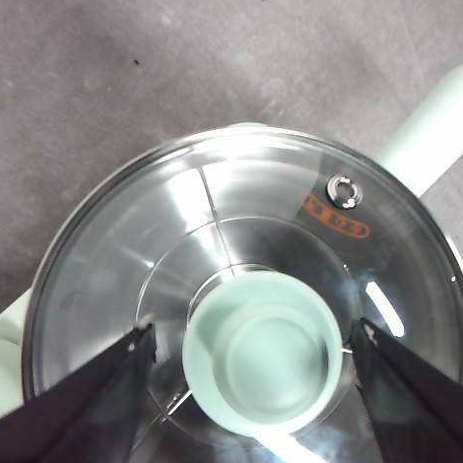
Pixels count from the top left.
### What's the minimum gripper opening that fits around the green lid knob at (x=262, y=350)? Tell me briefly.
About 48mm.

